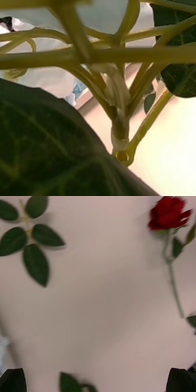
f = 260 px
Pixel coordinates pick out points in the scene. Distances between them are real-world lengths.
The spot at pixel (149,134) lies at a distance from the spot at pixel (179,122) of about 61 mm.
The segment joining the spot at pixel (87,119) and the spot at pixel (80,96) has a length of 56 mm.
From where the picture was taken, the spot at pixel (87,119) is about 612 mm away.
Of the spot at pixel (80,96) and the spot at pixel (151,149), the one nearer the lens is the spot at pixel (151,149).
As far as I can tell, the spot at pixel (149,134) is 474 mm from the camera.
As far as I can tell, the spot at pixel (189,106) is 446 mm from the camera.
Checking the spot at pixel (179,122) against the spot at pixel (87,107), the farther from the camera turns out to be the spot at pixel (87,107).
